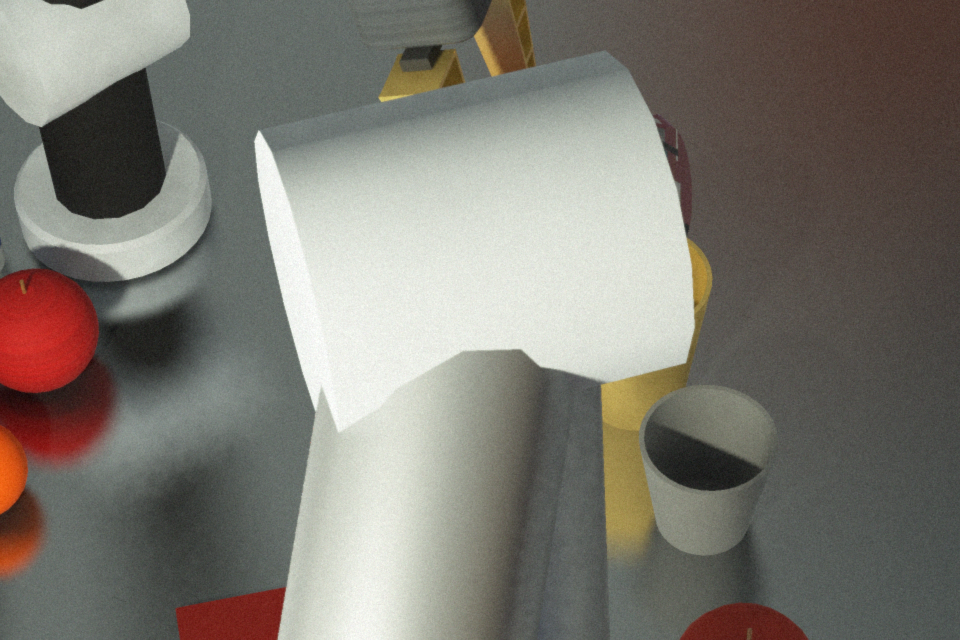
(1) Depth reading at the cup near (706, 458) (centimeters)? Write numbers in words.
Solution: One hundred thirty-two centimetres
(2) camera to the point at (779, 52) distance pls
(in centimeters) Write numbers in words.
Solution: One hundred fifty-eight centimetres
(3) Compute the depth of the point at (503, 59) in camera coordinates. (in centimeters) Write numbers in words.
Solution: One hundred three centimetres
